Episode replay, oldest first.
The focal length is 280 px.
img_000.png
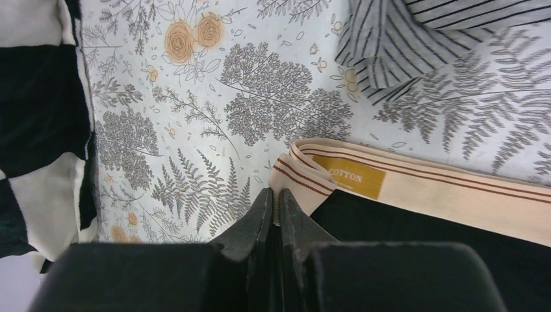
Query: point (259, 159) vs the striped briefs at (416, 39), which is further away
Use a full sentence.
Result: When point (259, 159) and the striped briefs at (416, 39) are compared by camera distance, the farther is point (259, 159).
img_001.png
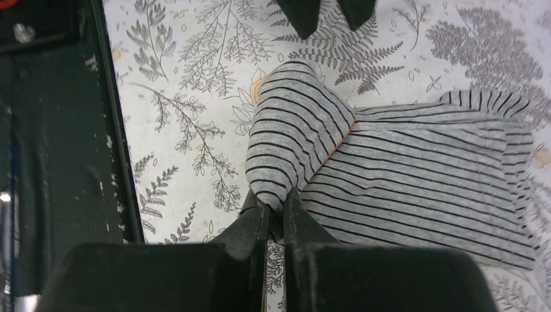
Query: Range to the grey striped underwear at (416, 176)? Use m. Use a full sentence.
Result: The grey striped underwear at (416, 176) is at a depth of 0.177 meters.
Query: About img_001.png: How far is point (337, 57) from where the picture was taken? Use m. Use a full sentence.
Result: The camera is separated from point (337, 57) by 0.229 meters.
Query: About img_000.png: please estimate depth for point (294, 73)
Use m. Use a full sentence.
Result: From the lens, point (294, 73) is about 0.228 meters away.
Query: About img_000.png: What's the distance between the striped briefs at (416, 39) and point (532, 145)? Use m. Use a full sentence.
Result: The direct distance between the striped briefs at (416, 39) and point (532, 145) works out to 0.094 meters.
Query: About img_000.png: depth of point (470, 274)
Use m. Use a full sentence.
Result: Along the camera's viewing axis, point (470, 274) is 0.032 meters out.
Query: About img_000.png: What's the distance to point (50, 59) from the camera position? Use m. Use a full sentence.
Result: Point (50, 59) lies at roughly 0.333 meters from the camera.
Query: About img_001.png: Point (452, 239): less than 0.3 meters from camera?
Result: Yes.
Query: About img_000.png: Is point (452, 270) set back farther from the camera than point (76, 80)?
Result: No.
